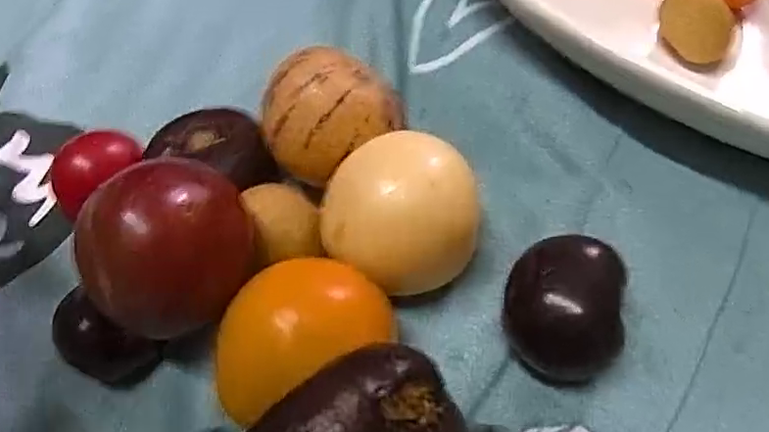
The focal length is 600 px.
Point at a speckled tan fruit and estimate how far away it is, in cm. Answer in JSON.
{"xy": [325, 103], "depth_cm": 14.6}
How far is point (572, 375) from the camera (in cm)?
12.7
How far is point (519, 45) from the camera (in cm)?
18.3
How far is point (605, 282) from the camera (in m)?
0.123
